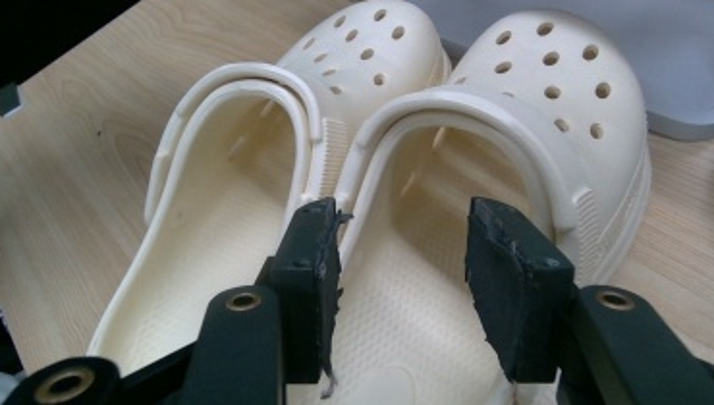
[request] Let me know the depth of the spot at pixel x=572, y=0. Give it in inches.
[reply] 11.2 in.
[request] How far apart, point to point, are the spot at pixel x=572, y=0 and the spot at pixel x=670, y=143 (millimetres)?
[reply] 129 mm.
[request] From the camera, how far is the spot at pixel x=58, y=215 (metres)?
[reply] 0.308 m.
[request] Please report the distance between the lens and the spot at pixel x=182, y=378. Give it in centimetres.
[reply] 6.6 cm.
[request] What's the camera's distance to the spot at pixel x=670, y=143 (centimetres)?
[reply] 21.8 cm.
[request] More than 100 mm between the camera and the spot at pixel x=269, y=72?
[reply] Yes.
